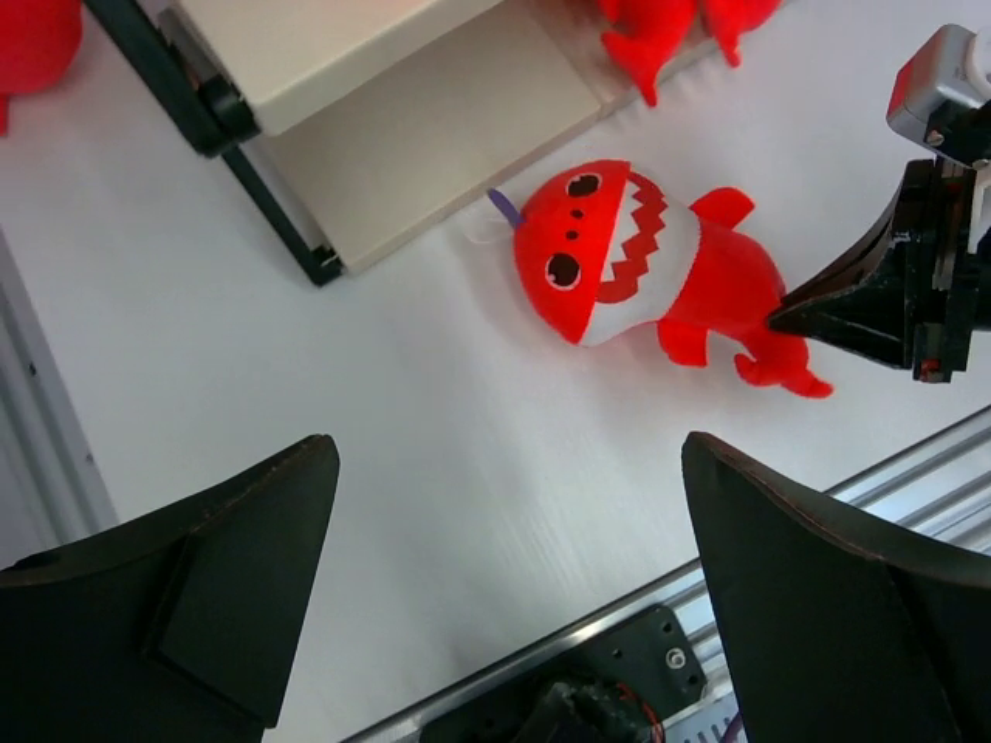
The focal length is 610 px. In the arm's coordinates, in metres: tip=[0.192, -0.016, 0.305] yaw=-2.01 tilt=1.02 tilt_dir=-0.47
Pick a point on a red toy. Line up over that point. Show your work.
Red toy: at (613, 256)
Going straight down, the gripper lands at: (492, 459)
Error right in the picture ≈ 0.068 m
Error up in the picture ≈ 0.116 m
Picture right, in the arm's axes = (cos(yaw), sin(yaw)) = (cos(-2.01), sin(-2.01)) = (-0.425, -0.905)
Picture up, in the arm's axes = (-sin(yaw), cos(yaw)) = (0.905, -0.425)
Move = error right · picture right + error up · picture up = 0.068 · (-0.425, -0.905) + 0.116 · (0.905, -0.425) = (0.076, -0.111) m
Goal = tip + move = (0.192, -0.016) + (0.076, -0.111) = (0.268, -0.127) m
Distance to move = √(0.076² + (-0.111)²) = 0.135 m
Lined up before the move (within 0.02 m)? 0.135 ≥ 0.02, so no
